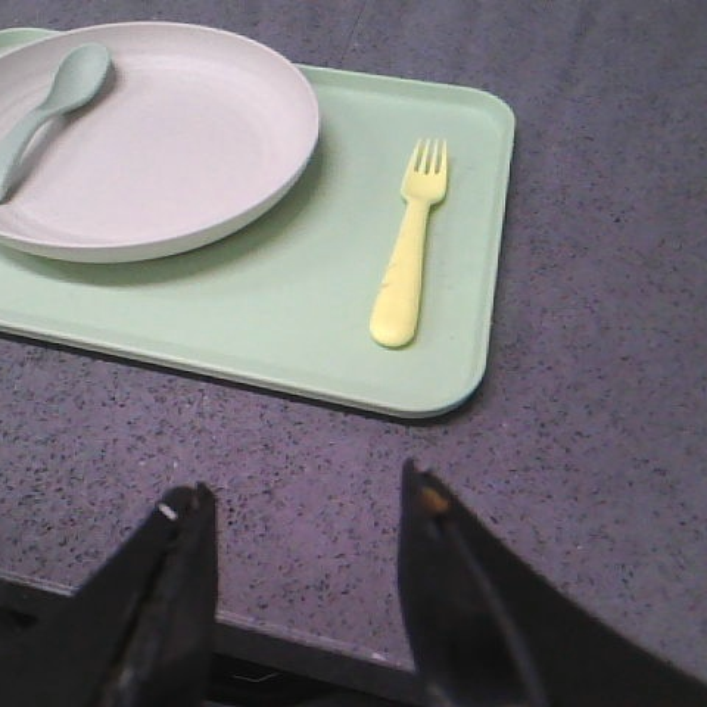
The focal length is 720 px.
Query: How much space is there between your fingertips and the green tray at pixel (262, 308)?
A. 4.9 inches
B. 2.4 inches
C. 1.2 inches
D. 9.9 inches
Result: D. 9.9 inches
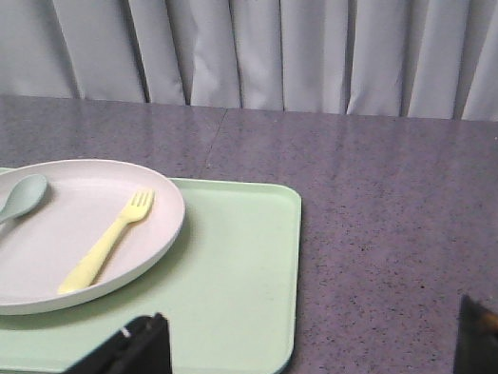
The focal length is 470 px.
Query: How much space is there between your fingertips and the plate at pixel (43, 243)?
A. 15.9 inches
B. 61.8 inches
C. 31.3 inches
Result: A. 15.9 inches
